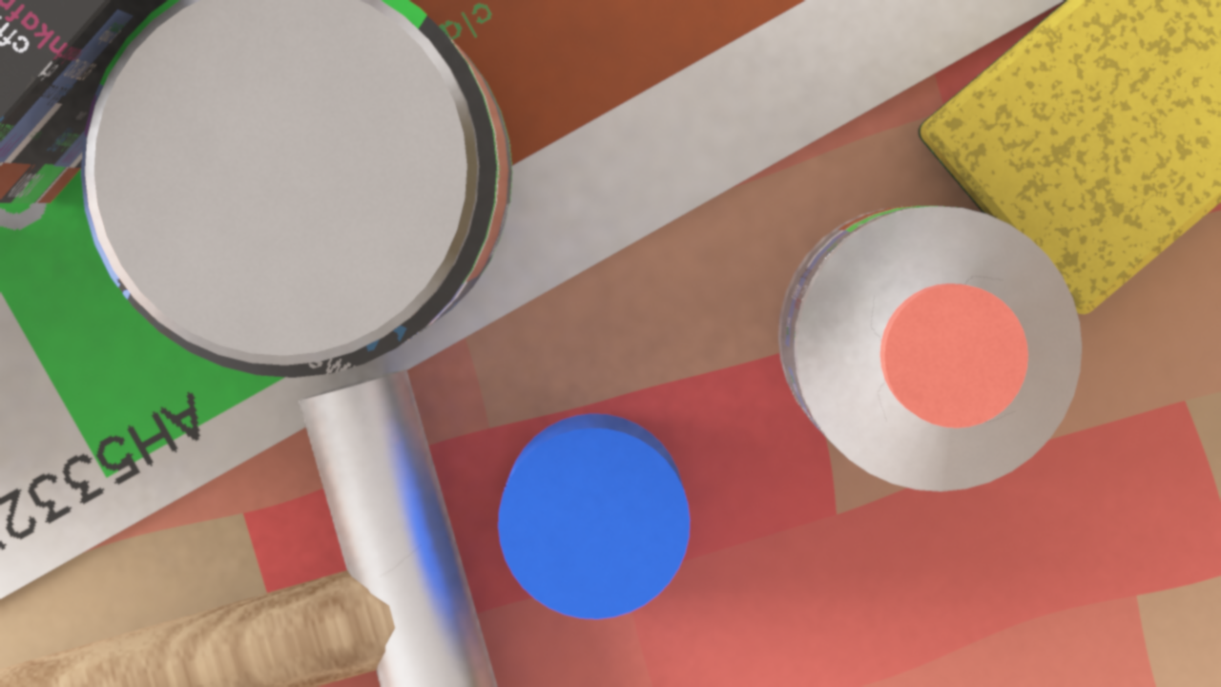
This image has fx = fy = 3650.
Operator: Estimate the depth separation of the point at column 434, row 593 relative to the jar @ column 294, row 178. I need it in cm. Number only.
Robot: 12.8
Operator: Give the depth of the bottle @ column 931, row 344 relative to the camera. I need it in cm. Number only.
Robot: 76.4
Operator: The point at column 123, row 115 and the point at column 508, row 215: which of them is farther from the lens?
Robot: point at column 508, row 215
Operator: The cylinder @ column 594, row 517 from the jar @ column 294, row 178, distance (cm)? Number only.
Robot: 13.5
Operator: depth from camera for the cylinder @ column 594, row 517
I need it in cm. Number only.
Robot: 83.3
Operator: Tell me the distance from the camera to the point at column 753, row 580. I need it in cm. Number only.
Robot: 89.3
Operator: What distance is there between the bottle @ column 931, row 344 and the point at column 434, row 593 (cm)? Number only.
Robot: 16.1
